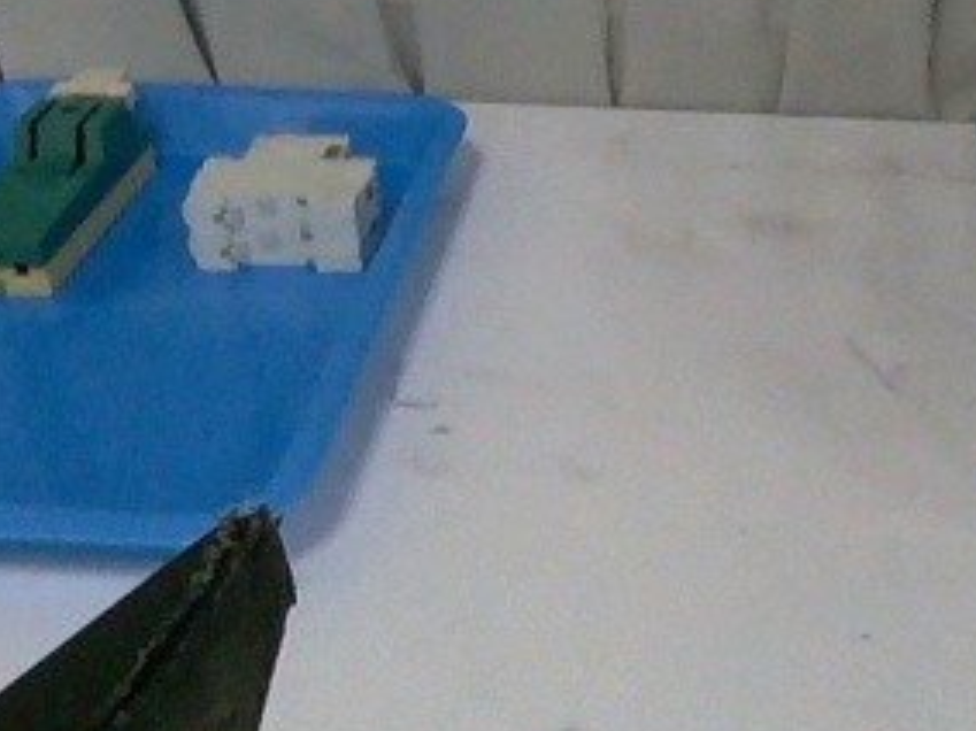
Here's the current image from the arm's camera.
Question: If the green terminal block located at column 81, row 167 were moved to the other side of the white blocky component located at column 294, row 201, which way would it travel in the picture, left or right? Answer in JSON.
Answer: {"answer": "right"}

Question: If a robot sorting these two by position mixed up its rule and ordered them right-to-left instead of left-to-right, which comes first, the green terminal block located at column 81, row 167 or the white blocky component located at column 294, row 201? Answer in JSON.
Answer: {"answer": "the white blocky component"}

